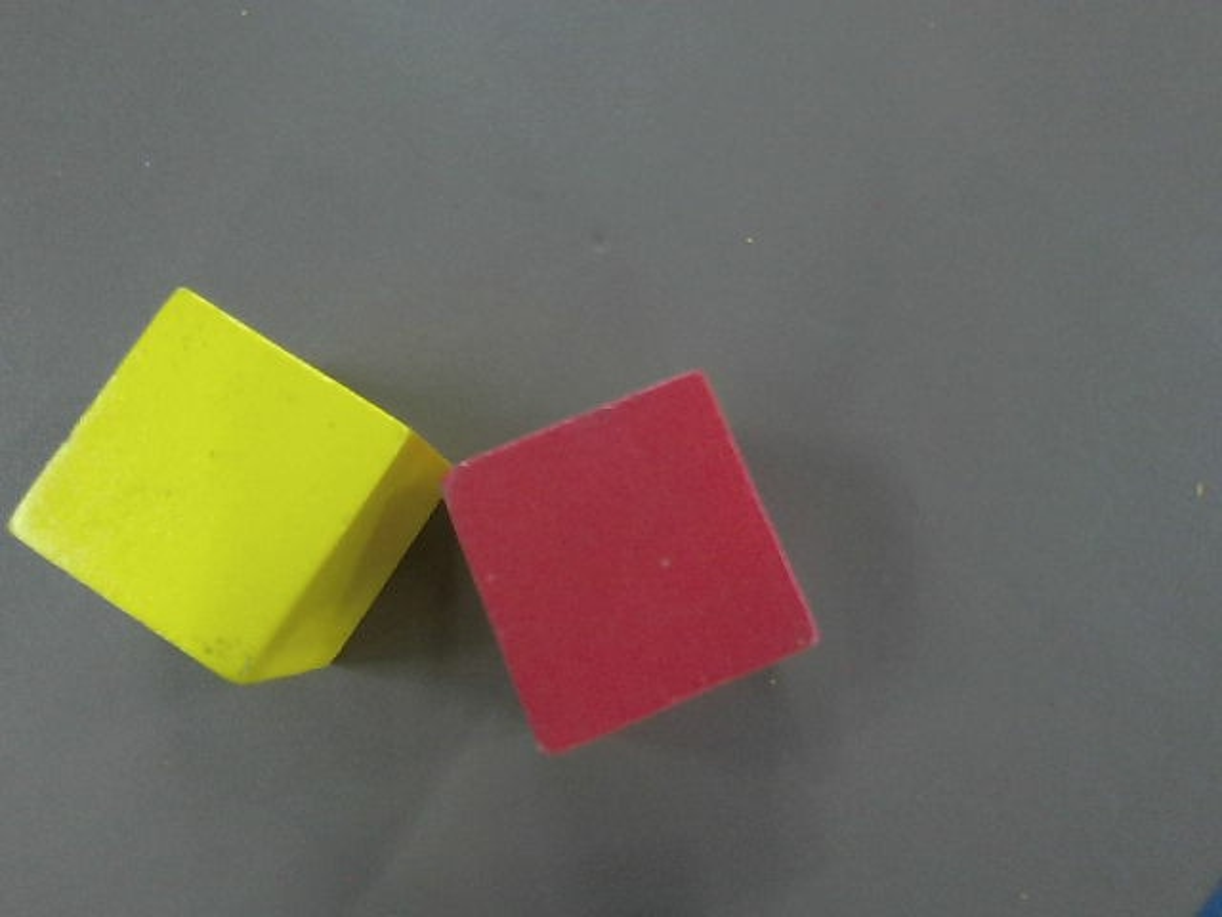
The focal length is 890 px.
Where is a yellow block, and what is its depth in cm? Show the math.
Pixel: (231, 495)
Edges: (147, 626), (317, 370)
Span in the image = √((317 - 147)² + (626 - 370)²) = 307 px
True span ≈ 5.0 cm
Distance = focal length · true span / span in the image = 890 · 5.0 / 307 = 14.5 cm
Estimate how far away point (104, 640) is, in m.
0.194
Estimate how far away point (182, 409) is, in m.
0.150
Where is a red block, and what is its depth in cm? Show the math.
Pixel: (634, 577)
Edges: (568, 421), (683, 700)
Span in the image = √((683 - 568)² + (700 - 421)²) = 302 px
True span ≈ 4.9 cm
Distance = focal length · true span / span in the image = 890 · 4.9 / 302 = 14.4 cm
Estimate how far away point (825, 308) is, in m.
0.206
